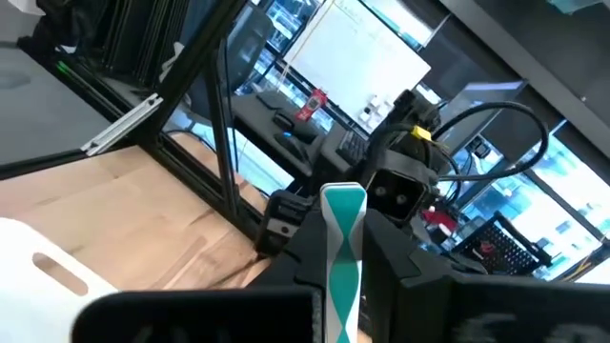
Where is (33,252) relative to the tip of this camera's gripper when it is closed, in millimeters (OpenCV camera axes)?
(-255, 52, 160)

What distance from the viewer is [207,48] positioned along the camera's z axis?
1.698 feet

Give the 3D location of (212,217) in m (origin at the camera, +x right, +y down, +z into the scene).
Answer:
(-0.184, 0.084, 0.575)

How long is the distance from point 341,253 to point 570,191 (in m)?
4.259

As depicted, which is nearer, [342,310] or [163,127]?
[342,310]

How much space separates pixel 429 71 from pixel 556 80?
1.223 meters

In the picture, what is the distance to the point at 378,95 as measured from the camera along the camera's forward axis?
3.127 meters

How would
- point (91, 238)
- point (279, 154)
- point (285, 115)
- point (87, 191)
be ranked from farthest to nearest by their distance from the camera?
point (285, 115), point (279, 154), point (87, 191), point (91, 238)

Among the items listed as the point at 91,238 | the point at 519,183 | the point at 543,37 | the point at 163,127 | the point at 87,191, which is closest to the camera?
the point at 91,238

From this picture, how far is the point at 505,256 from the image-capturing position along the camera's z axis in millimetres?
2115

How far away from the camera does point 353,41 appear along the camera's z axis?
3.010m

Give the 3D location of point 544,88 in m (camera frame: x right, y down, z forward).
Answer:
(2.351, -0.849, 3.081)

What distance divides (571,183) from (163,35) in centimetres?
421.4

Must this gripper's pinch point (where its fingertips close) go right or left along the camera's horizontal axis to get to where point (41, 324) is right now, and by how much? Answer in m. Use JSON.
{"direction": "left", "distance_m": 0.256}

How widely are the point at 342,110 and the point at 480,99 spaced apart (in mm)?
2240

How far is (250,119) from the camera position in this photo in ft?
3.118

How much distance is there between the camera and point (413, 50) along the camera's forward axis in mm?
3101

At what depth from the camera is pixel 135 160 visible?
550 mm

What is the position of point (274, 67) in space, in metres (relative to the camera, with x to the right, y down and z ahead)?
(-0.378, -1.073, 3.149)

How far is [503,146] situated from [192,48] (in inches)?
136.17

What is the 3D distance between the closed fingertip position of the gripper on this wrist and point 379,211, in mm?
164

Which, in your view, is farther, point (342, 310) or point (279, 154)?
point (279, 154)

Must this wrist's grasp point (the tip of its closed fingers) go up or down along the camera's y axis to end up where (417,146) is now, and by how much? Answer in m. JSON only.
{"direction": "up", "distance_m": 0.044}

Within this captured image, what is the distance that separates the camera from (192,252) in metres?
0.479

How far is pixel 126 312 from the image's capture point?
1.38 inches

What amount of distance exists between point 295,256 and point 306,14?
3288 mm

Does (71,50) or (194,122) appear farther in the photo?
(194,122)
